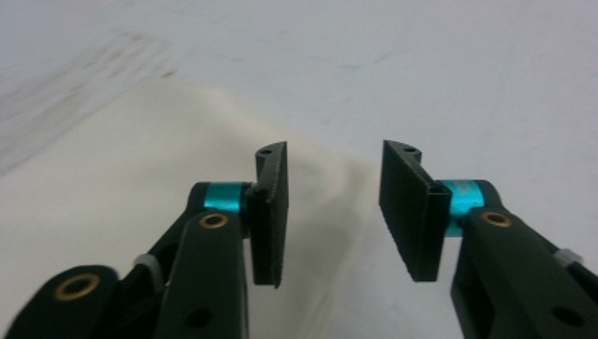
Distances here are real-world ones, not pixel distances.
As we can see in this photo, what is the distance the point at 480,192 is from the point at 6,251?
0.19 metres

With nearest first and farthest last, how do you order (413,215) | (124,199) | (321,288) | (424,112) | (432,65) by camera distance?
1. (413,215)
2. (321,288)
3. (124,199)
4. (424,112)
5. (432,65)

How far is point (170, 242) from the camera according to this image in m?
0.07

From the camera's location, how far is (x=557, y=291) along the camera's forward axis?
0.05 m

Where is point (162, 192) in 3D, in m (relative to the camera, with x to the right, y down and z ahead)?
(-0.068, 0.011, 0.160)

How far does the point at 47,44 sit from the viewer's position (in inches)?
8.75

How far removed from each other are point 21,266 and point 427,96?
0.23 metres

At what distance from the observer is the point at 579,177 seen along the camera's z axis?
0.535ft

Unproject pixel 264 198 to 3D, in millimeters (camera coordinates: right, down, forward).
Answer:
(-8, 7, 77)

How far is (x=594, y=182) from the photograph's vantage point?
0.530 feet

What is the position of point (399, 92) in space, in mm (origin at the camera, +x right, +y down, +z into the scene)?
(62, -48, 196)

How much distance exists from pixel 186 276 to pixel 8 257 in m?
0.14

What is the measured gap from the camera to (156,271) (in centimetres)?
6.7

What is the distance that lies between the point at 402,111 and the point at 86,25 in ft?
0.76

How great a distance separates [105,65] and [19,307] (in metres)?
0.15

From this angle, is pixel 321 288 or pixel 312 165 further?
pixel 312 165

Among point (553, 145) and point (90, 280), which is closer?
point (90, 280)

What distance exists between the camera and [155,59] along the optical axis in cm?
21.3

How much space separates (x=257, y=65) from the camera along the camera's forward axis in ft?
0.69

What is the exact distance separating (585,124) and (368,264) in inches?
6.13

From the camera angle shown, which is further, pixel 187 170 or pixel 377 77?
pixel 377 77

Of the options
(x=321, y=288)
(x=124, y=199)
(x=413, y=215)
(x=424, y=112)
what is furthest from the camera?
(x=424, y=112)

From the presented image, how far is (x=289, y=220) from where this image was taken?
0.15 m
